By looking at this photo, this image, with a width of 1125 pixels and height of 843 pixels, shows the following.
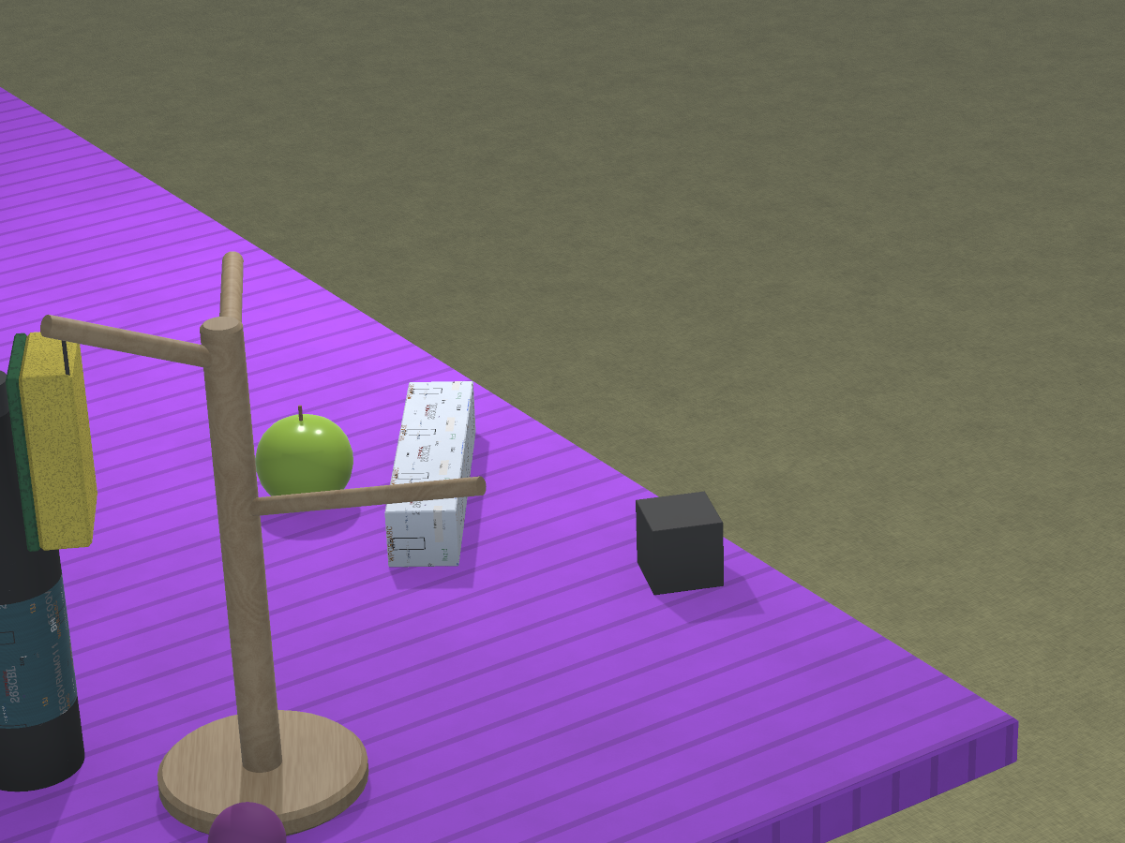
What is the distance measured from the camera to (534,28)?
5.815 meters

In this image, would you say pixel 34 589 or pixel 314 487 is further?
pixel 314 487

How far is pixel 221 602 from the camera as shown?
5.430 ft

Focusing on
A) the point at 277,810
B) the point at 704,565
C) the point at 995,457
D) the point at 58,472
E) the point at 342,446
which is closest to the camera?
the point at 58,472

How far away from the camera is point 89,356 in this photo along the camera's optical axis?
6.572 feet

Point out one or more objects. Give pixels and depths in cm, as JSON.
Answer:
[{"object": "block", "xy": [680, 542], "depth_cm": 163.3}]

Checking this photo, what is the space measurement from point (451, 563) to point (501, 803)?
27.0 centimetres

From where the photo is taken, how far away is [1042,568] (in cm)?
356.2

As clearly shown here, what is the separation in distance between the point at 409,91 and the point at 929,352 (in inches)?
64.03

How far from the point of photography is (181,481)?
1808mm

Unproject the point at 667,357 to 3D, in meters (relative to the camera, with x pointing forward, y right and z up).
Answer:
(4.220, 0.162, 0.100)

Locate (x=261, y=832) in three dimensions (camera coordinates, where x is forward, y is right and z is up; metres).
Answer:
(1.368, -0.152, -0.207)

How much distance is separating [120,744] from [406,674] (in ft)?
0.555

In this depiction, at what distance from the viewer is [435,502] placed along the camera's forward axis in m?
1.681

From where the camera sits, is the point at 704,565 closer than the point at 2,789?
No

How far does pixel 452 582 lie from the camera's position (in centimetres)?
166.9

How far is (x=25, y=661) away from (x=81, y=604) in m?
0.221

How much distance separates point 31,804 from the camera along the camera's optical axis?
1.459 metres
